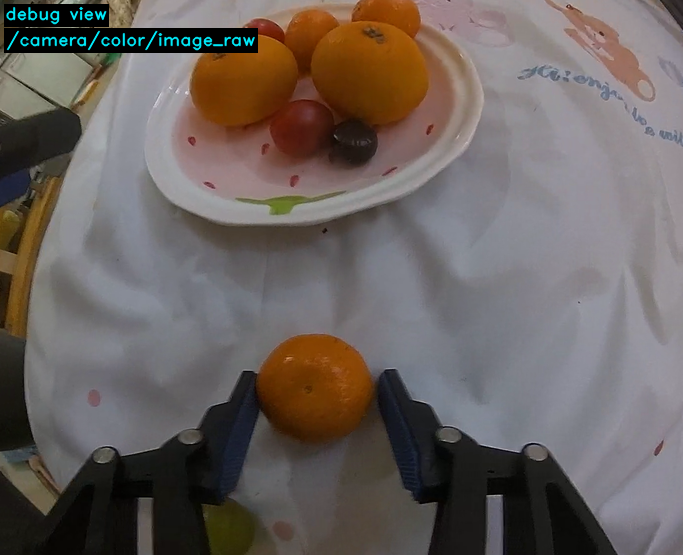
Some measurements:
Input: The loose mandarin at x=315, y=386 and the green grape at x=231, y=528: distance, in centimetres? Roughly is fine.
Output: 7 cm
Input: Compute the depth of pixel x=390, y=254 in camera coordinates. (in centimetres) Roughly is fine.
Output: 13 cm
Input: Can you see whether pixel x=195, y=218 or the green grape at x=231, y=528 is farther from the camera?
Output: pixel x=195, y=218
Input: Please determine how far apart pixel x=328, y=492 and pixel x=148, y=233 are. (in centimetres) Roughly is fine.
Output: 16 cm
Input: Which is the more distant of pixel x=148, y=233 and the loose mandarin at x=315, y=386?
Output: pixel x=148, y=233
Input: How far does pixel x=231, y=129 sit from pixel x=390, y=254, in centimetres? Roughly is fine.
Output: 13 cm
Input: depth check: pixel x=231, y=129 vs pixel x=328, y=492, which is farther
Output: pixel x=231, y=129
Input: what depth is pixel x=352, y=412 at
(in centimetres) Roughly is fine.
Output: 10 cm
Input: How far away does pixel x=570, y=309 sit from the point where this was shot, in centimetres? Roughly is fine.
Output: 11 cm
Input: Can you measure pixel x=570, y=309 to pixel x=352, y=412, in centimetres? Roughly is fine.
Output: 10 cm
